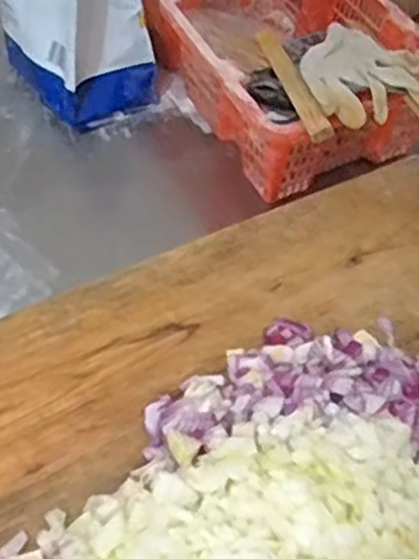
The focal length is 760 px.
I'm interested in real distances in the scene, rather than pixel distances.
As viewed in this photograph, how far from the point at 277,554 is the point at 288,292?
9.38 inches

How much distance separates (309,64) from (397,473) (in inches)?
16.69

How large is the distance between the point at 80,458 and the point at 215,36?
0.54 metres

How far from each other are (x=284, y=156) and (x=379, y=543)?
1.281 feet

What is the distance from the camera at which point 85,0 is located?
793 millimetres

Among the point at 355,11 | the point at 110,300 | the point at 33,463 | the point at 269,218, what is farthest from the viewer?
the point at 355,11

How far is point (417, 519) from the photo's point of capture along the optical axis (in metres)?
0.50

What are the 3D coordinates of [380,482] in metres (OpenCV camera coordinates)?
(0.115, 0.135, 0.515)

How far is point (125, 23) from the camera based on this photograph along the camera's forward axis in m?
0.82

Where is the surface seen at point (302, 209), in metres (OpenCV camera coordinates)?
(0.089, -0.067, 0.719)

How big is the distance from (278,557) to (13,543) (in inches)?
7.04

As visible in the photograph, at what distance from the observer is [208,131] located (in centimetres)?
88.5

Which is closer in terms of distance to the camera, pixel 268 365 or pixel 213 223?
pixel 268 365

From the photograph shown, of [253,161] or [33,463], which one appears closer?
[33,463]

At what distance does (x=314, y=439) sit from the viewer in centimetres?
53.2

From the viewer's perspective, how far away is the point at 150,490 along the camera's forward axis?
1.747 ft

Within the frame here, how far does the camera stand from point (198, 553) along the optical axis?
498 millimetres

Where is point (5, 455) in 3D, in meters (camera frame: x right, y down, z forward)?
(-0.143, 0.123, 0.564)

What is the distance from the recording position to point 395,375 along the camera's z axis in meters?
0.59

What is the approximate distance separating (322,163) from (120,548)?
0.47 meters

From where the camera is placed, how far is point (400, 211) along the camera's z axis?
2.374 ft

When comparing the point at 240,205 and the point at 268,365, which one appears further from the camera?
the point at 240,205

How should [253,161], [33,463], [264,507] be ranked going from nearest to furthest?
[264,507] < [33,463] < [253,161]
